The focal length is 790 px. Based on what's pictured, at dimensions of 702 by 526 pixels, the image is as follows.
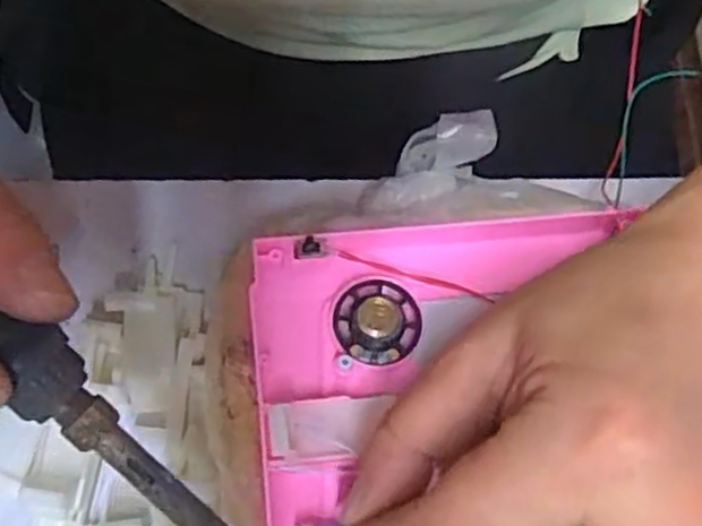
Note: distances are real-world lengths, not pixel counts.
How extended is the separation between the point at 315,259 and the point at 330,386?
4.1 cm

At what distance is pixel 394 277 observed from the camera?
263 millimetres

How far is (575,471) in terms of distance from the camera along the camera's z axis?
0.163m

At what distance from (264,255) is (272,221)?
0.061 meters

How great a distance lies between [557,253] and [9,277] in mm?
174

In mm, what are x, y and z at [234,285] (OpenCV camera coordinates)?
(-39, 8, 256)

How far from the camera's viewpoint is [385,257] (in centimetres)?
26.4

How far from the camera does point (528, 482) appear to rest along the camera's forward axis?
16.5 centimetres

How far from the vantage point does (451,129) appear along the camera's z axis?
27.3 centimetres

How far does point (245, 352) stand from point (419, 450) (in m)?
0.072

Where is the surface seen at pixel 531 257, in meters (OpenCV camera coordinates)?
(0.060, -0.001, 0.269)

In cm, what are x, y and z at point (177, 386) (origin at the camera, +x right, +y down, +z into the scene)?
(-6.0, 4.2, 26.5)

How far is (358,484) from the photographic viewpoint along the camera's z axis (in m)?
0.203

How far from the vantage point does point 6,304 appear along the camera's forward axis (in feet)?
0.560

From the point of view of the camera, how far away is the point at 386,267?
0.263 metres

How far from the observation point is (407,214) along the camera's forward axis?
10.91 inches
